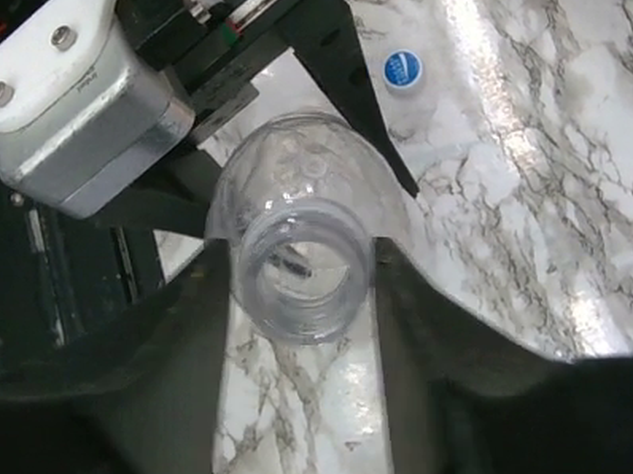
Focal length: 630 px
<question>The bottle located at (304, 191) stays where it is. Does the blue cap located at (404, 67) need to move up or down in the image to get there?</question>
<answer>down</answer>
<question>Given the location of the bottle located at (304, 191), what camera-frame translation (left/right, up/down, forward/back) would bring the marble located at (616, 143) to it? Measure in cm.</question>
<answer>19.5 to the left / 2.3 down / 25.5 back</answer>
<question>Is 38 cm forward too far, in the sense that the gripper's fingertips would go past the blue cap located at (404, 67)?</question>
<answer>Yes</answer>
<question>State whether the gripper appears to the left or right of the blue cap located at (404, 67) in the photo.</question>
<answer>left</answer>
